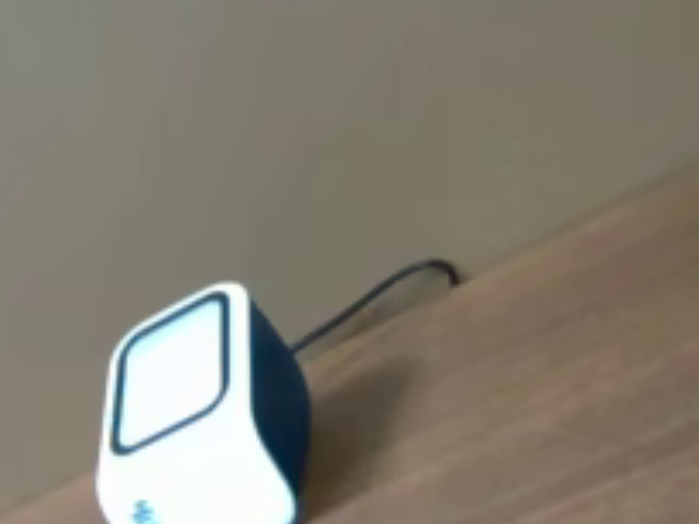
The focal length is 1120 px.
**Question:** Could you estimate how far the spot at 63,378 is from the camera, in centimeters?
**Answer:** 70.7 cm.

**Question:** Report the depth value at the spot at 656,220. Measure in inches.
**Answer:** The depth is 22.4 in.

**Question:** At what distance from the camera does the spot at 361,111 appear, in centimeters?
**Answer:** Approximately 61.2 cm.

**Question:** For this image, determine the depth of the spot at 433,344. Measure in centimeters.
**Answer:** About 60.0 cm from the camera.

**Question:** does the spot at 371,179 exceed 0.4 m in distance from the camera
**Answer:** Yes.

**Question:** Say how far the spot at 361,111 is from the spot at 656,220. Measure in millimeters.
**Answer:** That's roughly 170 mm.

